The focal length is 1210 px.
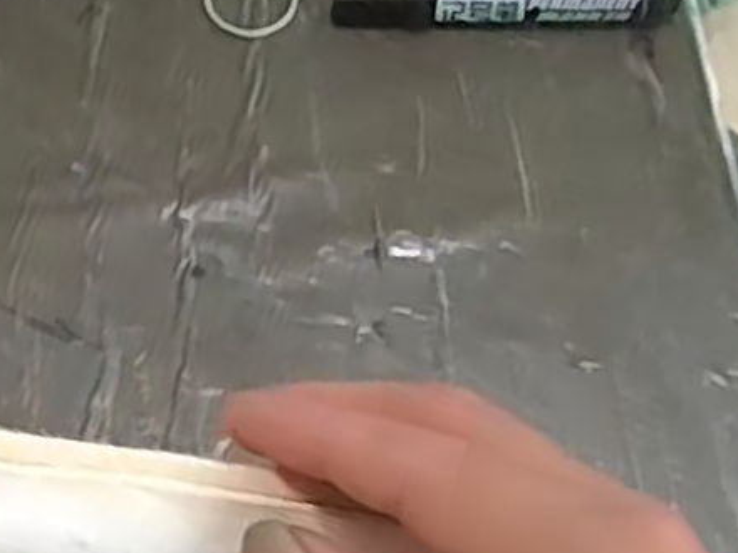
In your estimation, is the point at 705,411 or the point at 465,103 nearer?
the point at 705,411

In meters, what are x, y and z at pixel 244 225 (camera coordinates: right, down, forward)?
(-0.049, -0.020, 0.473)

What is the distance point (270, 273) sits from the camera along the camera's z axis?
464 mm

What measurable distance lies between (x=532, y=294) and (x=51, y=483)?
0.273 meters

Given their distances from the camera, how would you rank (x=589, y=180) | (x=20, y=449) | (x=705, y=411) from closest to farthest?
(x=20, y=449)
(x=705, y=411)
(x=589, y=180)

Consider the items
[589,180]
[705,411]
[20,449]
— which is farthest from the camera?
[589,180]

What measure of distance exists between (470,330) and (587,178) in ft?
0.265

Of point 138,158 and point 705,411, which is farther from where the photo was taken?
point 138,158

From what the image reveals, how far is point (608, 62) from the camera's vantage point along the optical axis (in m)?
0.506

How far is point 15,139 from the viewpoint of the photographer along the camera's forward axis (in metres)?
0.487

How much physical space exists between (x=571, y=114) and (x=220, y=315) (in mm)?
165

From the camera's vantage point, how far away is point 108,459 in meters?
0.225

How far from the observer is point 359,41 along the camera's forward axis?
1.680 feet

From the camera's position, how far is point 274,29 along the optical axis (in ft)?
1.693

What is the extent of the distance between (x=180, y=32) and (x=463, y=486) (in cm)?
34.5

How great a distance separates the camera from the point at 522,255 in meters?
0.469

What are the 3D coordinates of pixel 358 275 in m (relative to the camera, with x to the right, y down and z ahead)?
(-0.004, 0.000, 0.465)

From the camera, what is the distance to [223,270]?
46.5 centimetres

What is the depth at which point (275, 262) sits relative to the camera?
0.466m

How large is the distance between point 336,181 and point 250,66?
0.067 meters

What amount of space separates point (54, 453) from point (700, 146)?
0.340m

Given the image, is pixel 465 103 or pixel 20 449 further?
pixel 465 103

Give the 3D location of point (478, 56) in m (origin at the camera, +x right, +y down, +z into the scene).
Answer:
(0.046, -0.092, 0.509)
